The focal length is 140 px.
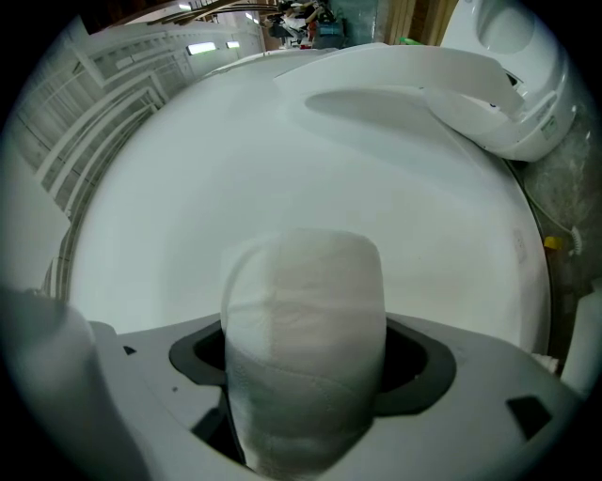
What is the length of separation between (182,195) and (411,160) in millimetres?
445

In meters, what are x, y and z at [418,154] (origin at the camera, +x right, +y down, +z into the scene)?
(0.236, -0.178, 0.217)

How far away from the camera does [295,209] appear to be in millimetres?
188

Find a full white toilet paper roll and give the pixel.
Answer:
(306, 311)

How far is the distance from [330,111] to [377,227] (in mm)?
319

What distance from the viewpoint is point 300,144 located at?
9.23 inches

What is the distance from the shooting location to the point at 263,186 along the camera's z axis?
20.5cm

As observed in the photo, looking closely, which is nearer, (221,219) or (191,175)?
(221,219)

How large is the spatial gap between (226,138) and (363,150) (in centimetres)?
30.3

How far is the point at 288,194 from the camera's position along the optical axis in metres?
0.197

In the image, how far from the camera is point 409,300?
0.479 feet

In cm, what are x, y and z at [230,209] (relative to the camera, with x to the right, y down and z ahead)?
(-10.7, -4.6, 19.4)

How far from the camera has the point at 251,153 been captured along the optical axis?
0.235 m

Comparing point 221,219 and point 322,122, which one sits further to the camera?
point 322,122

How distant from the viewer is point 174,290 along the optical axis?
0.520ft

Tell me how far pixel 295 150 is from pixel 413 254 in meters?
0.250

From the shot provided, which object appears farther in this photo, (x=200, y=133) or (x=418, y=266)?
(x=200, y=133)

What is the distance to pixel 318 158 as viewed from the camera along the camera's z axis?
0.717ft
